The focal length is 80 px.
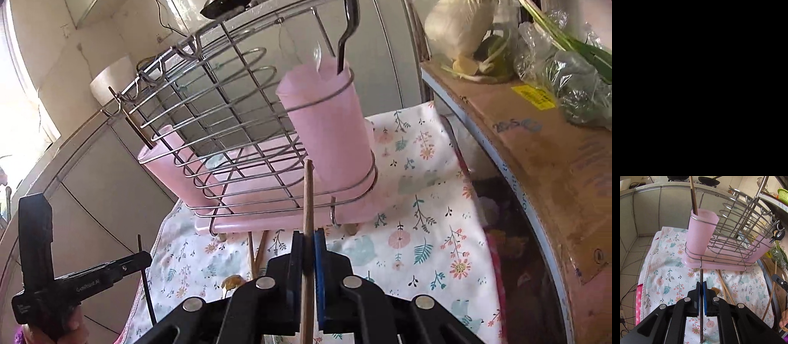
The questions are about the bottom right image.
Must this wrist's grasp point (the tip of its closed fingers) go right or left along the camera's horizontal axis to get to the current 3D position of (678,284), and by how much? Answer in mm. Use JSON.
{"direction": "left", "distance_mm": 66}

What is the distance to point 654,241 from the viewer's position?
26.9 centimetres

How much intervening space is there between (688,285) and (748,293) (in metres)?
0.23

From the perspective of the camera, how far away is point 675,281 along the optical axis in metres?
0.21

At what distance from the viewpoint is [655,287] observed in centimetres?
17.3

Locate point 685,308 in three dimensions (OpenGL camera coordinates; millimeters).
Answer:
(-18, -47, -67)

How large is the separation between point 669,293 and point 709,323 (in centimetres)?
13.2

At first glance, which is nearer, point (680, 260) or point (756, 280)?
point (680, 260)

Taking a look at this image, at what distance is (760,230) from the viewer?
1.369 ft

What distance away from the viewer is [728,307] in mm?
63

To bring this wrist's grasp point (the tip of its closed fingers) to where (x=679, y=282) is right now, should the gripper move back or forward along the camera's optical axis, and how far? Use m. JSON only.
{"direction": "forward", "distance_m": 0.079}

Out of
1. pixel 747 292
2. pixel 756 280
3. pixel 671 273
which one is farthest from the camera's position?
pixel 756 280

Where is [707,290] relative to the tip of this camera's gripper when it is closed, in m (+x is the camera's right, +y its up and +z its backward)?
(0.008, 0.003, 0.034)

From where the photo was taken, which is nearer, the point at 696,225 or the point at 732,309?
the point at 732,309

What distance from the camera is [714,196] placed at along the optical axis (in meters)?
0.70

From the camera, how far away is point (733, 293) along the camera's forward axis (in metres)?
0.23

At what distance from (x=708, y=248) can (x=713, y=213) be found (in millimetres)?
127

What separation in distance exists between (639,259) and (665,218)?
58.2 centimetres

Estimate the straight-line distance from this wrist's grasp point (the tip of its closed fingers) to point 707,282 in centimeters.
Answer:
10.8

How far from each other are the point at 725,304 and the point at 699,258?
17.3 centimetres

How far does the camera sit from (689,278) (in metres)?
0.23

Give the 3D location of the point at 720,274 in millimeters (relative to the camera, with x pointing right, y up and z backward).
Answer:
(56, -47, -261)

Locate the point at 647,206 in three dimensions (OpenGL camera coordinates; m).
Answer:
(-0.653, 0.642, -0.596)

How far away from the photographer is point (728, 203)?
2.537 ft

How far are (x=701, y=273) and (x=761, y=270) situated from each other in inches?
13.58

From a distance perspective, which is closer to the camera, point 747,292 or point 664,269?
point 664,269

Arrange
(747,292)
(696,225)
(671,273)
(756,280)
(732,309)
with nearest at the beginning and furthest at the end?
(732,309), (696,225), (671,273), (747,292), (756,280)
